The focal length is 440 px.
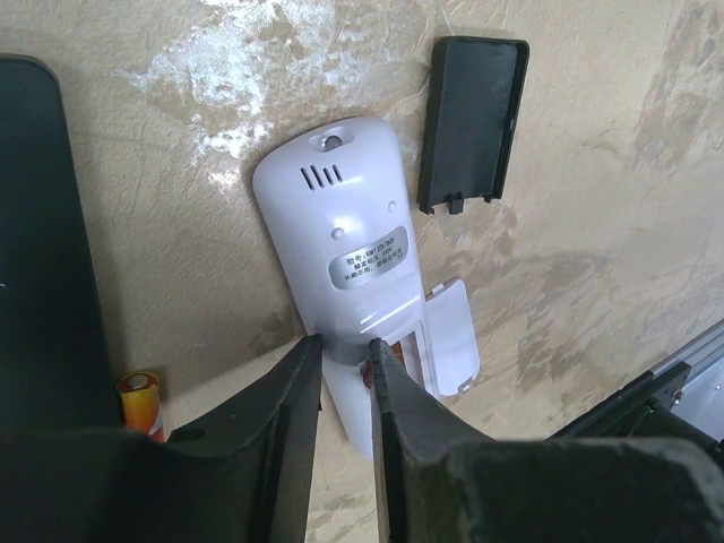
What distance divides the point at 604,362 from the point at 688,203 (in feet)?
0.434

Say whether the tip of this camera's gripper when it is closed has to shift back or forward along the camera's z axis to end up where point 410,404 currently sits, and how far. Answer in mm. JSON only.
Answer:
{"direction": "back", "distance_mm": 58}

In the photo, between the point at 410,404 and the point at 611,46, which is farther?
the point at 611,46

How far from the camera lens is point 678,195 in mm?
288

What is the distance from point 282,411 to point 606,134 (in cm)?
20.2

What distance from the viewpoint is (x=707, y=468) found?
0.033 meters

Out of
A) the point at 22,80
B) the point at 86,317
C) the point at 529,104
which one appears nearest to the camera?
the point at 22,80

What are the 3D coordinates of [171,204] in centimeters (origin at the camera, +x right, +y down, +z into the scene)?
(-5.1, -1.8, 11.3)

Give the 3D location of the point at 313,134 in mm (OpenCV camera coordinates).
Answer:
(-15, -38, 118)

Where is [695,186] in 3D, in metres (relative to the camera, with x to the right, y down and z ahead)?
(0.222, -0.061, 0.297)

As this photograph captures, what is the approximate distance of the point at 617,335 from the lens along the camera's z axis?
1.105ft

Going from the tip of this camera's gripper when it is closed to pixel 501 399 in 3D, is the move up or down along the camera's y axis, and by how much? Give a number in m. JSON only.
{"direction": "down", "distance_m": 0.052}

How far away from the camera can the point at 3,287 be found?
0.090m

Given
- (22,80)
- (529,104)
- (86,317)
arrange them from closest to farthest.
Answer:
(22,80)
(86,317)
(529,104)

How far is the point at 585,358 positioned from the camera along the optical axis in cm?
32.0

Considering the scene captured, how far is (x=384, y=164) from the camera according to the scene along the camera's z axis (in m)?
0.123

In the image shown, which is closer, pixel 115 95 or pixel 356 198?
pixel 115 95

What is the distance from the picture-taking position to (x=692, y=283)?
15.28 inches

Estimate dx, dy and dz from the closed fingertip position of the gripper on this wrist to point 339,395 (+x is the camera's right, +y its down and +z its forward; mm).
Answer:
(-3, 20, 16)

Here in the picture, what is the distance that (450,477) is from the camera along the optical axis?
4.1 cm

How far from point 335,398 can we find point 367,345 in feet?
0.118

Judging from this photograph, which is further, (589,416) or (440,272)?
(589,416)

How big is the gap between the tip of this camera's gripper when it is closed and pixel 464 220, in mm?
73

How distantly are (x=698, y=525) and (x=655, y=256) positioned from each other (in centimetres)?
33.5

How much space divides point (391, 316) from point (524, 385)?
173 millimetres

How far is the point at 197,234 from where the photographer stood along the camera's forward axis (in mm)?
120

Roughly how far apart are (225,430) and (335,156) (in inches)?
2.85
